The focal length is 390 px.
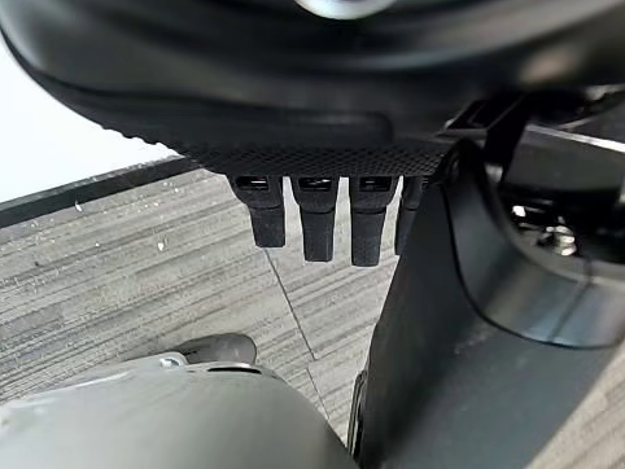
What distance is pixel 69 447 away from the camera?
0.108 m

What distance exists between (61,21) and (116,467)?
9.7cm

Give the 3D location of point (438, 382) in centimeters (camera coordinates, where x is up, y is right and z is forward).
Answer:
(-2.6, 2.2, 6.6)

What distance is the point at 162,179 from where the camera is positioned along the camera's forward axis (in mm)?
567

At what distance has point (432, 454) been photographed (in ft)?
0.244

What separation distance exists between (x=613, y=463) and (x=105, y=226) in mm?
957

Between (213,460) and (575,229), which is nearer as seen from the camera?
(575,229)

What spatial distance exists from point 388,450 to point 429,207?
0.180 ft

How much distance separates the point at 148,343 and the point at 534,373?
0.553 m

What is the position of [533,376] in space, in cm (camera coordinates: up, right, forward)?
(-2.2, 3.4, 5.8)

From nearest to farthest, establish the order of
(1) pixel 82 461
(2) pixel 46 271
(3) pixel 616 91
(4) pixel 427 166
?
(3) pixel 616 91
(4) pixel 427 166
(1) pixel 82 461
(2) pixel 46 271

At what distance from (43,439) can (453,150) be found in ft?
0.423

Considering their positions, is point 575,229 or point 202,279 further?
point 202,279

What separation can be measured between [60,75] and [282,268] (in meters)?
0.537

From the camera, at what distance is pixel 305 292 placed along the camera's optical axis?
0.592 m

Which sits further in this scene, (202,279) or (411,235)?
(202,279)

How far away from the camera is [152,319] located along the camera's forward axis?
21.28 inches

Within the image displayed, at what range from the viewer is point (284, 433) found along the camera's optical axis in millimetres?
109

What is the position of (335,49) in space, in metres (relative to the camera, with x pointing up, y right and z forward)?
(0.023, 0.003, 0.048)

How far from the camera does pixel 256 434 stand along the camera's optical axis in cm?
10.7

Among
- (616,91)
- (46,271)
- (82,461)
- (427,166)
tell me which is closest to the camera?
(616,91)

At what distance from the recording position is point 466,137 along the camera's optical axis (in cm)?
6.0

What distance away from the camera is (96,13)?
4.8cm
